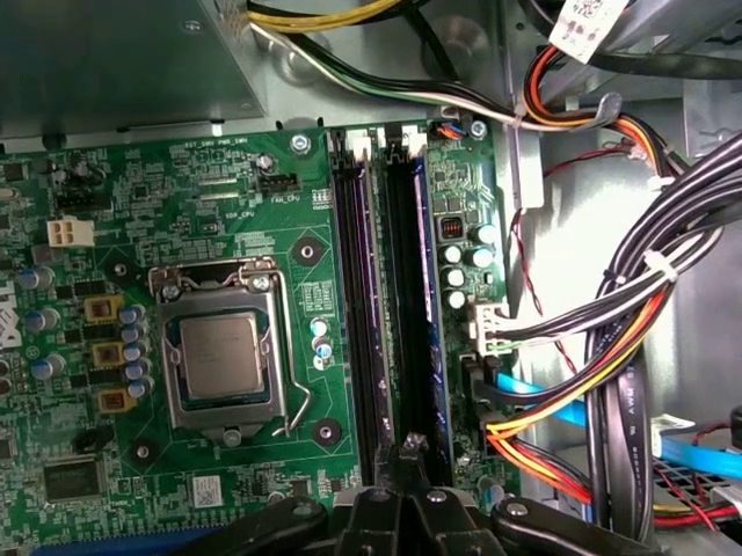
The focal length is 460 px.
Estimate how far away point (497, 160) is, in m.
0.197
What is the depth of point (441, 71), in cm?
19.5
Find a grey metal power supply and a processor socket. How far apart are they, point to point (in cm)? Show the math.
Grey metal power supply: pixel (117, 59), depth ≈ 13.0 cm
Processor socket: pixel (226, 353), depth ≈ 18.1 cm
Offset across the image ≈ 9.3 cm
Depth offset = 18.1 − 13.0 = 5.1 cm
Straight-line distance = √(offset across the image² + depth offset²) = √(9.3² + 5.1²) = 10.6 cm
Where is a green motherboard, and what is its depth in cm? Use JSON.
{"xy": [152, 209], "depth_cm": 18.3}
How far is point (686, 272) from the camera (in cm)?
21.5
